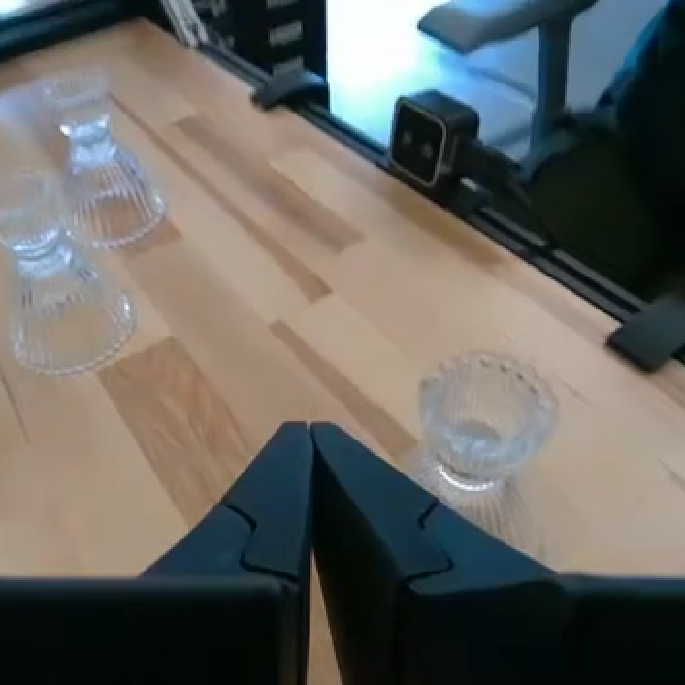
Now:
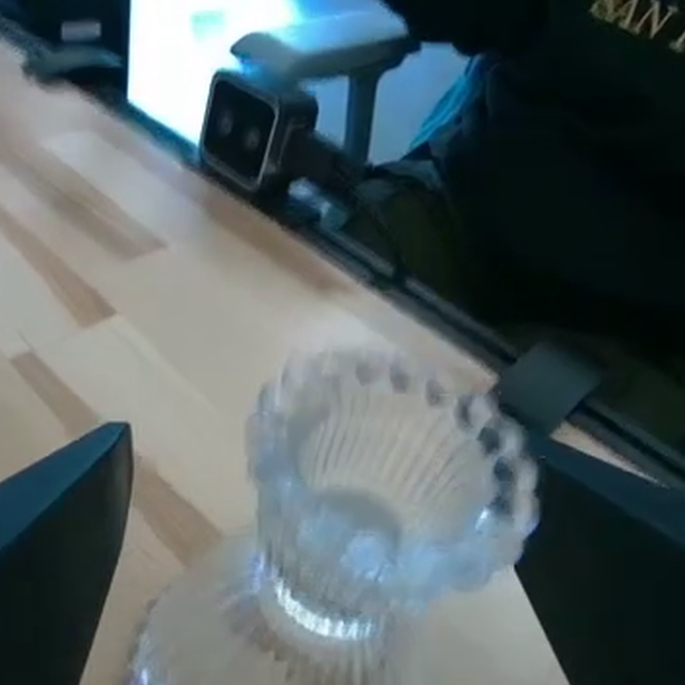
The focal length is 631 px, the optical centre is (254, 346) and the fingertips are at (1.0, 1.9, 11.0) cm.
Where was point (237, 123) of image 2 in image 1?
[415, 140]
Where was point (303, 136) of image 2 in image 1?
[468, 146]
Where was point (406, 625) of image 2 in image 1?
[514, 474]
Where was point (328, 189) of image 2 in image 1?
[490, 181]
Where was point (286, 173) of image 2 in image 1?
[456, 173]
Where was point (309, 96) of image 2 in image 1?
[473, 110]
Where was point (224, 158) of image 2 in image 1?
[407, 165]
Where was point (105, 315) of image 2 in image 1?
[325, 293]
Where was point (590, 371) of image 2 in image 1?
out of view
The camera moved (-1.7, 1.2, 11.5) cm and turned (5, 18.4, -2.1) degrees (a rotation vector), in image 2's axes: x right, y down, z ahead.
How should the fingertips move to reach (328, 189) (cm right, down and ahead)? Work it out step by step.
In image 1: (490, 181)
Lens distortion: small
With the camera's turn undone = (490, 181) rotated by (-5, -18.4, 2.1) degrees = (279, 252)
Disparity in y = 252 - 189 = 63 px
Pixels from centre = 252 - 346 = -94 px
Depth = (focal length × move down - pixels from centre × move ahead) / disparity = (631 × 1.2 - (-94) × 11.5) / 63 = (757.2 - (-1081)) / 63 = 1838.2 / 63 = 29.2 cm
Right of the camera = (x - centre x) × depth / focal length = (328 - 254) × 29.2 / 631 = 3.4 cm
Down from the camera = (y - centre y) × depth / focal length = (189 - 346) × 29.2 / 631 = -7.3 cm
Offset = (right, down, depth) - fingertips = (3.4, -7.3, 29.2) - (1.0, 1.9, 11.0) = (2.4, -9.2, 18.2) cm
Between the fingers? no
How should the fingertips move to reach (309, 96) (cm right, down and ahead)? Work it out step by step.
In image 1: (473, 110)
Lens distortion: small
With the camera's turn undone = (473, 110) rotated by (-5, -18.4, 2.1) degrees = (266, 186)
Disparity in y = 186 - 96 = 90 px
Pixels from centre = 186 - 346 = -160 px
Depth = (focal length × move down - pixels from centre × move ahead) / disparity = (631 × 1.2 - (-160) × 11.5) / 90 = (757.2 - (-1840)) / 90 = 2597.2 / 90 = 28.9 cm
Right of the camera = (x - centre x) × depth / focal length = (309 - 254) × 28.9 / 631 = 2.5 cm
Down from the camera = (y - centre y) × depth / focal length = (96 - 346) × 28.9 / 631 = -11.5 cm
Offset = (right, down, depth) - fingertips = (2.5, -11.5, 28.9) - (1.0, 1.9, 11.0) = (1.5, -13.4, 17.9) cm
Between the fingers? no
